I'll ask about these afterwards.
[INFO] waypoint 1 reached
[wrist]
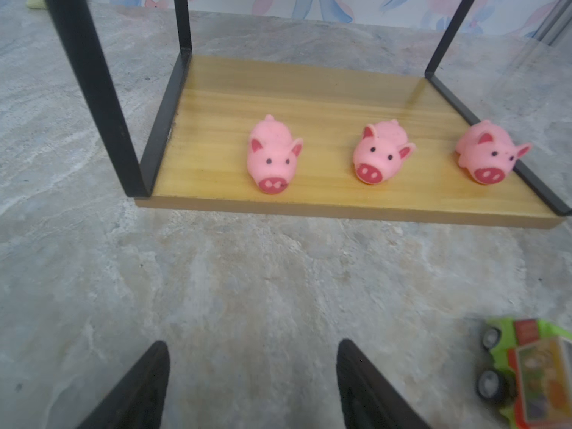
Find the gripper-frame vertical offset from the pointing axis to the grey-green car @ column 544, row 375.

7 mm down.

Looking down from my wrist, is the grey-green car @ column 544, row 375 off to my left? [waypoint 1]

No.

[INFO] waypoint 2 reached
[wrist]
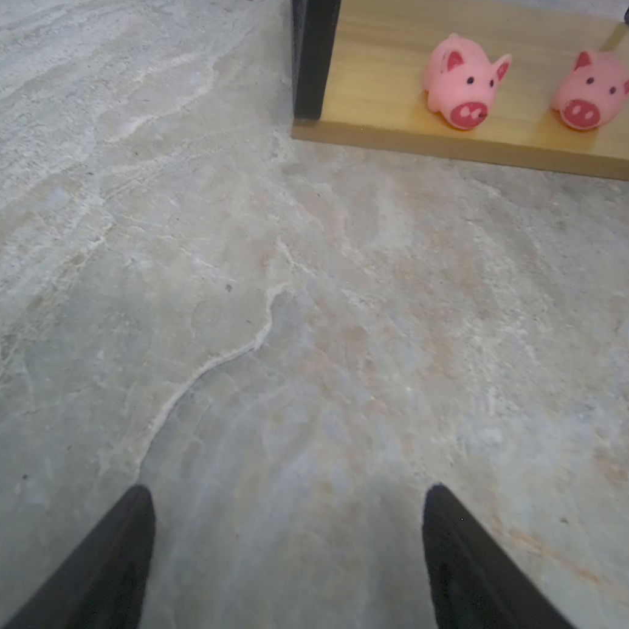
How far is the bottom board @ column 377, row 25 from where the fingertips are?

275 mm from the fingertips.

